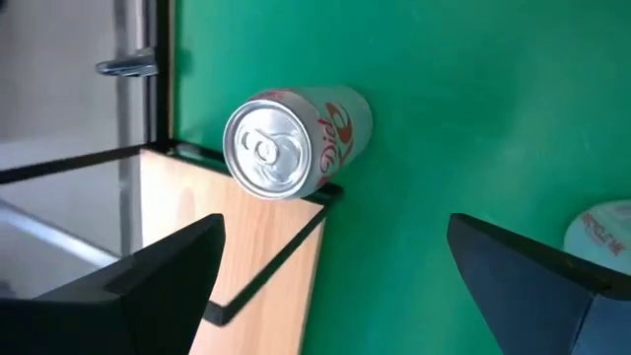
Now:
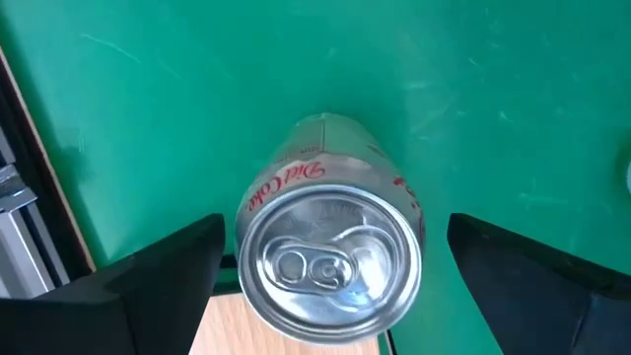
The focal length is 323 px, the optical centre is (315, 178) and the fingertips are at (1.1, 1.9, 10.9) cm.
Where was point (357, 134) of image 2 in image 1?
[338, 99]
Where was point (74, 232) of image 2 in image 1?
[169, 109]
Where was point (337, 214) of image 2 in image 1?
[282, 124]
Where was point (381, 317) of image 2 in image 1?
[284, 193]
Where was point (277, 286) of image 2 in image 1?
[239, 150]
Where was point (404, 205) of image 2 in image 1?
[317, 135]
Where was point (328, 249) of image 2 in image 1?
[268, 139]
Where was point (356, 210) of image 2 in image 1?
[291, 126]
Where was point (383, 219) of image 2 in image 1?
[301, 136]
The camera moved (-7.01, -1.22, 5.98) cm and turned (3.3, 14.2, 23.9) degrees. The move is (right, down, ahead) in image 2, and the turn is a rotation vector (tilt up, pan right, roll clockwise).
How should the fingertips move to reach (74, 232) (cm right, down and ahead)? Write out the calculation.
Match in image 1: (169, 109)
Lens distortion: small
Corrected for the turn = (169, 109) rotated by (-3.3, -14.2, -23.9) degrees = (46, 212)
Parallax in x = 46 − 74 = -28 px
Pixels from centre = 46 − 315 = -269 px
Depth = (focal length × move right − pixels from centre × move ahead) ÷ parallax = (323 × (-7.01) − (-269) × 5.98) ÷ (-28) = (-2264.23 − (-1608.62)) ÷ (-28) = -655.61 ÷ (-28) = 23.4 cm
Right of the camera ≈ -17.8 cm
Down from the camera ≈ 3.9 cm
Offset = (right, down, depth) − fingertips = (-17.8, 3.9, 23.4) − (1.1, 1.9, 10.9) = (-18.9, 2.0, 12.5) cm
Is that point where the fingertips would close? no
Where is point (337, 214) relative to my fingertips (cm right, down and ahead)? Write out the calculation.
Match in image 1: (282, 124)
Lens distortion: small
Corrected for the turn = (282, 124) rotated by (-3.3, -14.2, -23.9) degrees = (183, 176)
Parallax in x = 183 − 337 = -154 px
Pixels from centre = 183 − 315 = -132 px
Depth = (focal length × move right − pixels from centre × move ahead) ÷ parallax = (323 × (-7.01) − (-132) × 5.98) ÷ (-154) = (-2264.23 − (-789.36)) ÷ (-154) = -1474.87 ÷ (-154) = 9.6 cm
Right of the camera = (x − centre x) × depth ÷ focal length = (337 − 315) × 9.6 ÷ 323 = 0.7 cm
Down from the camera = (y − centre y) × depth ÷ focal length = (214 − 178) × 9.6 ÷ 323 = 1.1 cm
Offset = (right, down, depth) − fingertips = (0.7, 1.1, 9.6) − (1.1, 1.9, 10.9) = (-0.4, -0.8, -1.3) cm
Is that point where the fingertips would close? maybe
